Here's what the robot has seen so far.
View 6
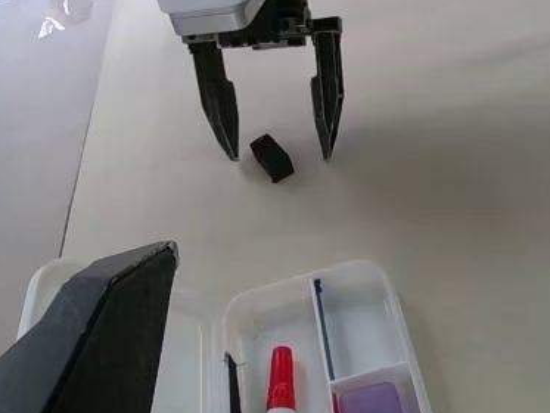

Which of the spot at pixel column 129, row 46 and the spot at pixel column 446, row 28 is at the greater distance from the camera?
the spot at pixel column 129, row 46
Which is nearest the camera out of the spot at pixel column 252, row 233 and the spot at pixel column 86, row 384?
the spot at pixel column 86, row 384
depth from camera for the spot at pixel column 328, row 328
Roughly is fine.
~0.29m
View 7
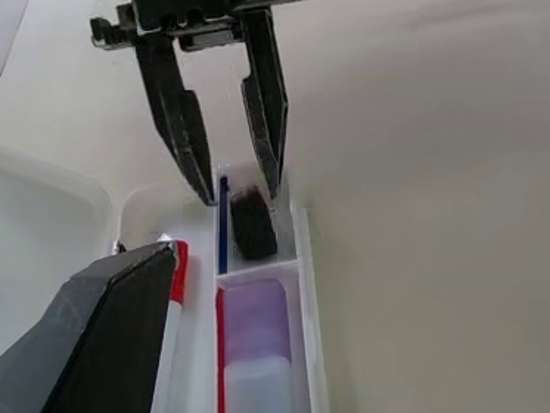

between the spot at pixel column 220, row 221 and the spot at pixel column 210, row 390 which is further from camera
the spot at pixel column 220, row 221
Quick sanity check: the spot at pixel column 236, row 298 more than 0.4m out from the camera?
no
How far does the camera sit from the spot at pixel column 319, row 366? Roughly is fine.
~0.23m
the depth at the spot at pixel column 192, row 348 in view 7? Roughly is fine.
~0.25m
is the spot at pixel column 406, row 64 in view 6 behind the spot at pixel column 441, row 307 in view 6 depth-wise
yes
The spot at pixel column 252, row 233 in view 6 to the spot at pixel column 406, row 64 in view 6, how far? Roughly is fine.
~0.16m
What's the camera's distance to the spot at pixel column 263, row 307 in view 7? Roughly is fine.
~0.24m
